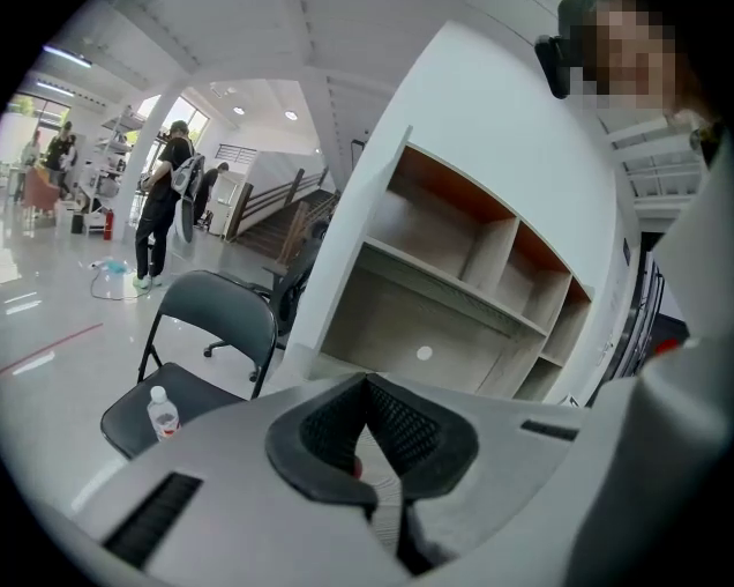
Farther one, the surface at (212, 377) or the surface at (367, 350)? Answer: The farther one is the surface at (212, 377).
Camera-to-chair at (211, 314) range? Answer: Depth: 0.431 m.
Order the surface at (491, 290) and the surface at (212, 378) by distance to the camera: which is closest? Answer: It looks like the surface at (491, 290) is nearer.
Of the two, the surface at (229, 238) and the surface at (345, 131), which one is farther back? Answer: The surface at (229, 238).
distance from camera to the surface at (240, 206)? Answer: The surface at (240, 206) sits about 2.921 m away.
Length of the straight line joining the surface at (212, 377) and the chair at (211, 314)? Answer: Looks like 0.783 m.
